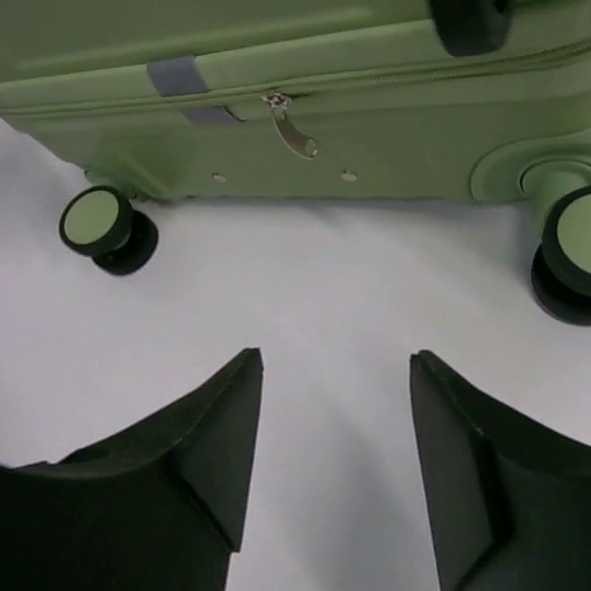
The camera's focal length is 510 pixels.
The zipper track @ (322, 84) is staying where it is; to get the wheel @ (101, 227) there, must it go farther from the camera or closer to it? -> Closer.
is the robot hand on the right or left of the wheel @ (101, 227) in this shot? -> Right.
right or left: where does the wheel @ (101, 227) have to go to get to the zipper track @ (322, 84)? -> Right.
